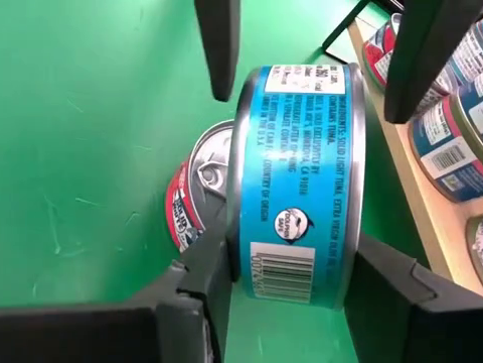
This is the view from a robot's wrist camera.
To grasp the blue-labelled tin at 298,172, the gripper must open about 3.4cm.
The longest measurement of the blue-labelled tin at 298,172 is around 7.2cm.
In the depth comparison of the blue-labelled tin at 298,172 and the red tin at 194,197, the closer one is the blue-labelled tin.
